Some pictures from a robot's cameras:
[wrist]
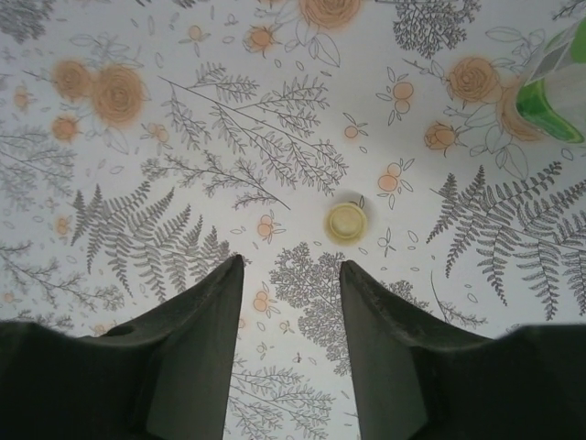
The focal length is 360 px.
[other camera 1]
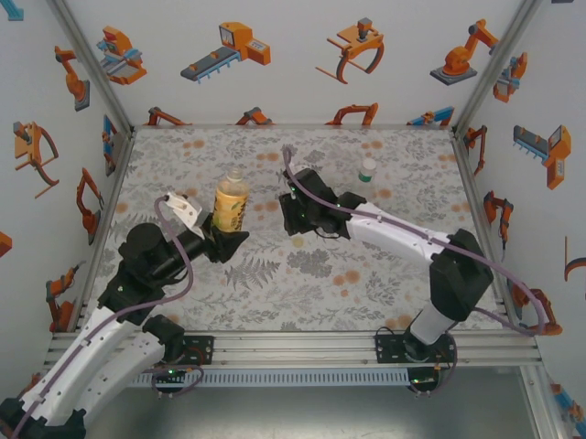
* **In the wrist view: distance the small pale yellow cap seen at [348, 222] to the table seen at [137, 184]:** 16.9 cm
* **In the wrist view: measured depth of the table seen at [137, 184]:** 28.5 cm
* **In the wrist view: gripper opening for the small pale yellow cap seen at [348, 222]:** 2.9 cm
